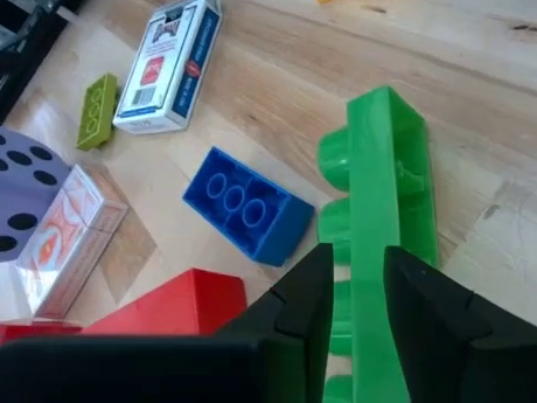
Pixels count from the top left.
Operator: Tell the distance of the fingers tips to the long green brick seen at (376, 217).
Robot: Roughly 2.1 cm
